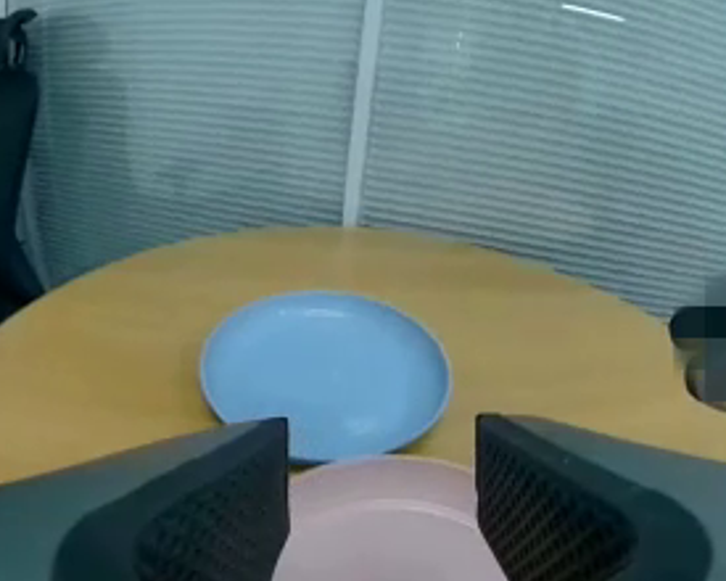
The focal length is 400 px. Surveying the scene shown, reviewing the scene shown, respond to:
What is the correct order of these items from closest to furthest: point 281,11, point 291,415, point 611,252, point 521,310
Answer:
point 291,415 → point 521,310 → point 281,11 → point 611,252

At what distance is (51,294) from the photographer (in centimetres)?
49.7

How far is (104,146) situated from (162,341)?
832 millimetres

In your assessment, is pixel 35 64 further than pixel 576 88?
Yes

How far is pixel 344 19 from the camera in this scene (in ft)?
2.305

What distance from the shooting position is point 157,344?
456 mm

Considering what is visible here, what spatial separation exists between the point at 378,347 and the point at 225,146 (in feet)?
2.198

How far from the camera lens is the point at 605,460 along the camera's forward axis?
0.064 meters

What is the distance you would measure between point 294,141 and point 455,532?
2.631ft

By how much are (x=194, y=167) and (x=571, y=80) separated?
2.955 feet

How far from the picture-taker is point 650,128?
68.1 cm

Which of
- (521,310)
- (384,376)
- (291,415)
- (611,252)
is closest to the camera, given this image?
(291,415)

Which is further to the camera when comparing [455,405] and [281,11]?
[281,11]

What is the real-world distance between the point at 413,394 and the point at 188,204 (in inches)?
32.64

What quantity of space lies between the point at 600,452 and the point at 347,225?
0.848 metres

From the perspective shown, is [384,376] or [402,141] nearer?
[384,376]

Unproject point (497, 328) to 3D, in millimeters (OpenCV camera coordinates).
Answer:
(193, 58, 561)

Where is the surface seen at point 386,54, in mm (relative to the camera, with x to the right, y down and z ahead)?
(45, -480, 721)

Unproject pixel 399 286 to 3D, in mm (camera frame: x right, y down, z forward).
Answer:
(59, -6, 641)

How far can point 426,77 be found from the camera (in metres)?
0.731

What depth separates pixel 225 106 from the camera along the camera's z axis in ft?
2.770

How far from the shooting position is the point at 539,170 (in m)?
0.773

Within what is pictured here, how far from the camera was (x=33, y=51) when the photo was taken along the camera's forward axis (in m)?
0.865
